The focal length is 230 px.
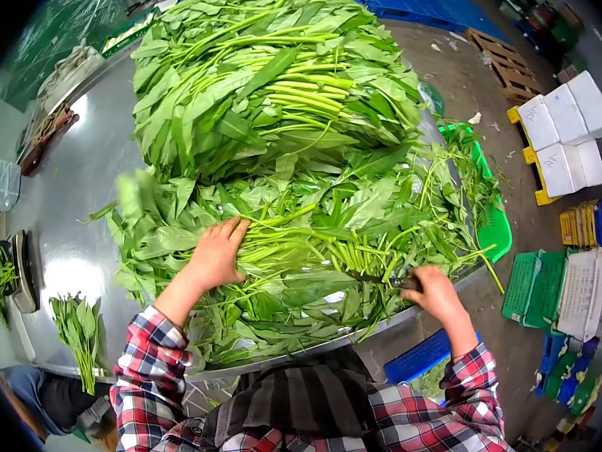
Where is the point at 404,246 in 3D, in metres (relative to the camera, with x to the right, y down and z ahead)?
(0.215, 0.043, 0.447)

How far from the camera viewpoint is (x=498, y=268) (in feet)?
3.638

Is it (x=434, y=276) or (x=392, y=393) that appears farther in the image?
(x=434, y=276)

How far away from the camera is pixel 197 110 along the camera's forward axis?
25.5cm

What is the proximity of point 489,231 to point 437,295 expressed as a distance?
1221mm

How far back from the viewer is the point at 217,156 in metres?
0.323

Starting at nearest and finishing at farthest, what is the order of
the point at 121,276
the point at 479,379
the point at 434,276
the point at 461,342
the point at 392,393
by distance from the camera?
1. the point at 392,393
2. the point at 479,379
3. the point at 461,342
4. the point at 434,276
5. the point at 121,276

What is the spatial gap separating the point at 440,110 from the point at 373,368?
1447 mm

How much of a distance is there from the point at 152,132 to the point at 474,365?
0.645 m

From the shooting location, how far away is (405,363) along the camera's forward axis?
103.6 centimetres

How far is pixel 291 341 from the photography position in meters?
0.407

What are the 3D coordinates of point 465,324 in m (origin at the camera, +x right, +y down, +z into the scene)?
(0.278, 0.171, 0.296)

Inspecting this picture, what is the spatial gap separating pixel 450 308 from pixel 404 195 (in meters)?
0.237

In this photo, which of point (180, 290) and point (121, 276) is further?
point (121, 276)

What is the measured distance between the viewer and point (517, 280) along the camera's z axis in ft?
3.501

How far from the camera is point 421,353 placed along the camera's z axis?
101.2cm

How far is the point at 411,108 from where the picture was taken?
0.295m

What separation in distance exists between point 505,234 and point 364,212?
1.216 m

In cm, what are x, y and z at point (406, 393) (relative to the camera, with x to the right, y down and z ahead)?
(11.9, 19.6, 19.6)

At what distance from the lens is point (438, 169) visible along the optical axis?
472 millimetres

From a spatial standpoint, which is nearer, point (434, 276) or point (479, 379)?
point (479, 379)

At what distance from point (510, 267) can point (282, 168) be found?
5.819 feet

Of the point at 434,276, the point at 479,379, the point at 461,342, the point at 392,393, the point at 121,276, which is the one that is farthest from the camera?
the point at 121,276
